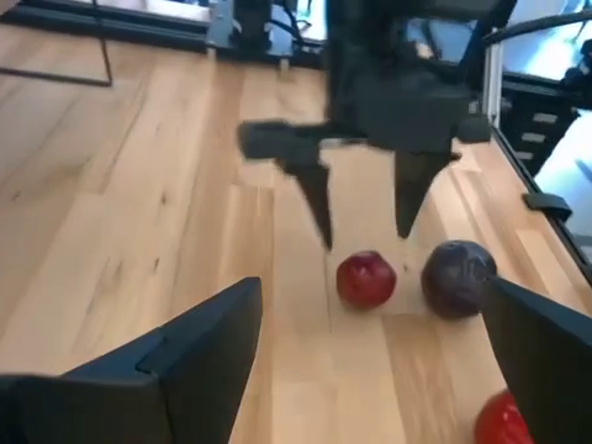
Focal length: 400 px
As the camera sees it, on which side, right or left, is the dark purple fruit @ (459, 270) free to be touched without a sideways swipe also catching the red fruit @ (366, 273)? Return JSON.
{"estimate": "right"}
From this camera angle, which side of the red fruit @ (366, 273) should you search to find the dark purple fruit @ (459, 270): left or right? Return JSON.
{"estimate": "right"}
